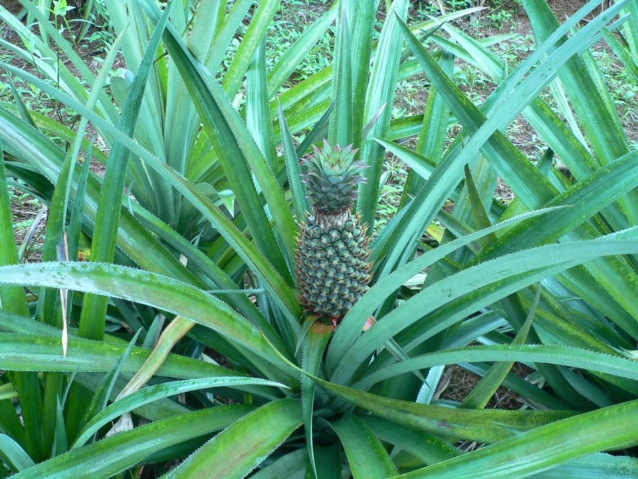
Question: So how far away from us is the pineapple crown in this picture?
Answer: The camera is 126 cm from the pineapple crown.

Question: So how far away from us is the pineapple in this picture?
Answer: The camera is 130 cm from the pineapple.

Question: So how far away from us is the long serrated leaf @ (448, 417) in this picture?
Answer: The camera is 121 cm from the long serrated leaf @ (448, 417).

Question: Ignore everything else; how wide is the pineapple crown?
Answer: Maybe 9 cm.

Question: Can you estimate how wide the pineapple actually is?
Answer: Something like 10 cm.

